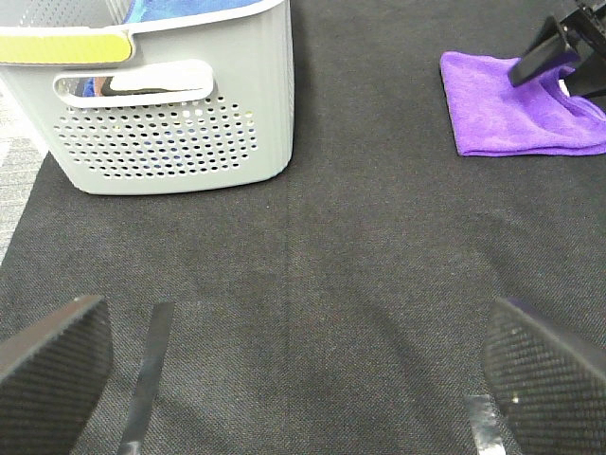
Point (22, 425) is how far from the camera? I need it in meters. 0.081
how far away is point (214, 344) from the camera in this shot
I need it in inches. 14.8
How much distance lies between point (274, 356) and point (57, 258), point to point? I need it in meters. 0.230
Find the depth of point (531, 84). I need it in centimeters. 53.0
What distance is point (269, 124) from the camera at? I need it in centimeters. 42.5
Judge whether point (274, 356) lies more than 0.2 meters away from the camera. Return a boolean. True
